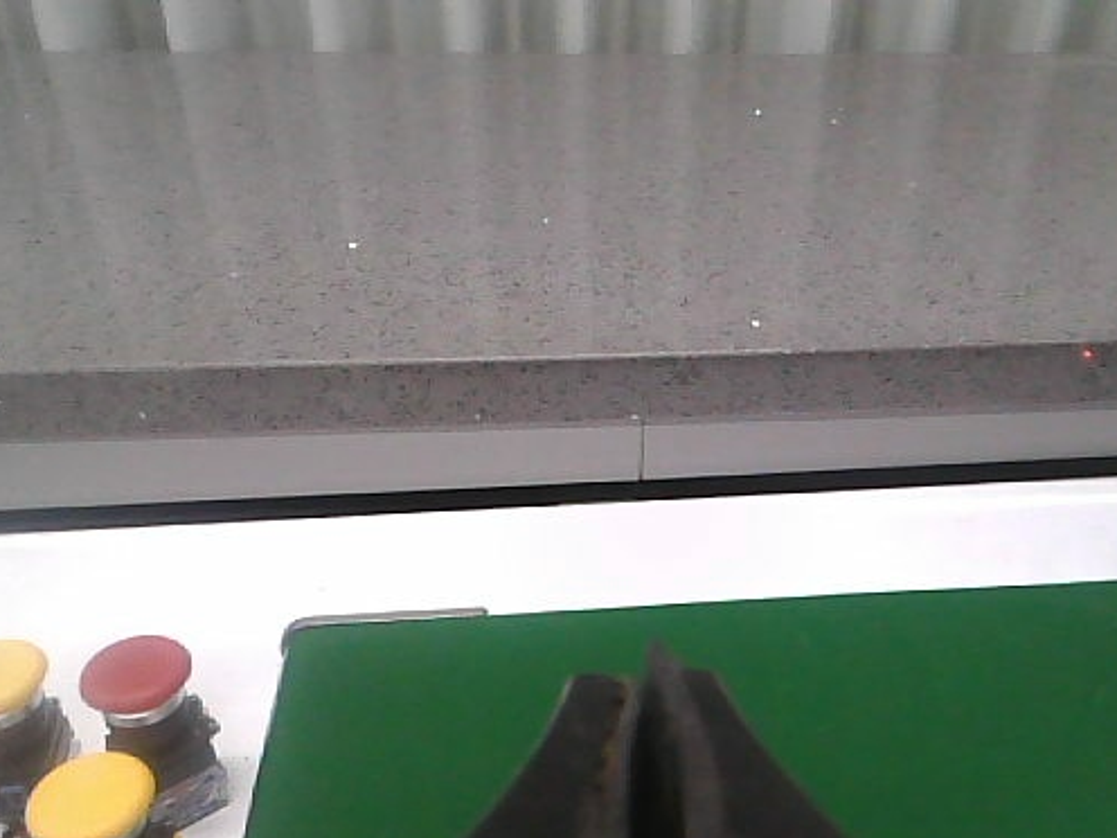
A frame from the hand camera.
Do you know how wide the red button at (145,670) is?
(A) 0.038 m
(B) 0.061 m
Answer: (A)
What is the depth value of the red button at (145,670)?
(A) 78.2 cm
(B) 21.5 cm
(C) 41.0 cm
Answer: (C)
